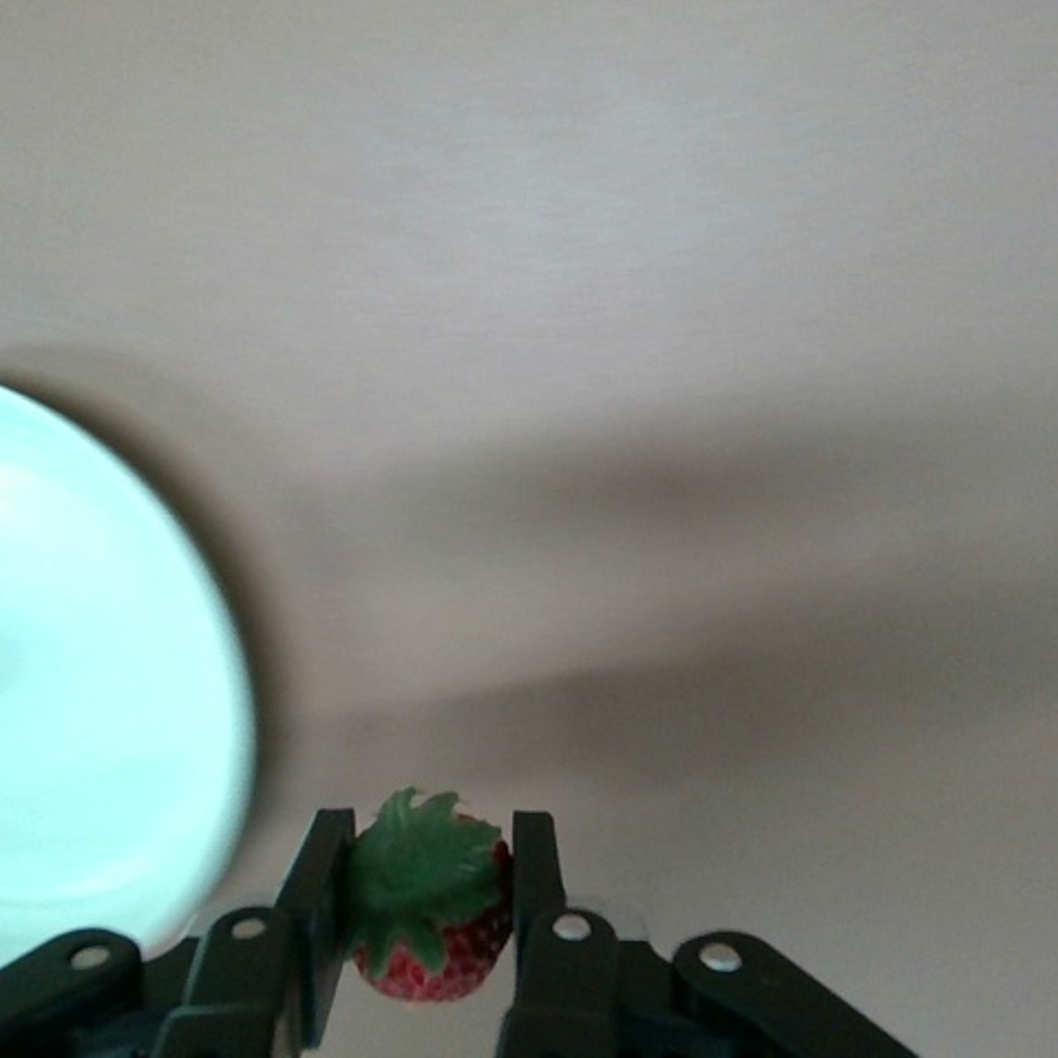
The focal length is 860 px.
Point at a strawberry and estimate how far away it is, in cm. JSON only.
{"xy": [429, 869], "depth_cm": 13.8}
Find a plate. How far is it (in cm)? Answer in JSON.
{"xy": [71, 791], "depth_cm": 27.5}
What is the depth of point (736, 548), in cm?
23.1
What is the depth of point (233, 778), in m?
0.246
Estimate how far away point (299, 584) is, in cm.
25.3
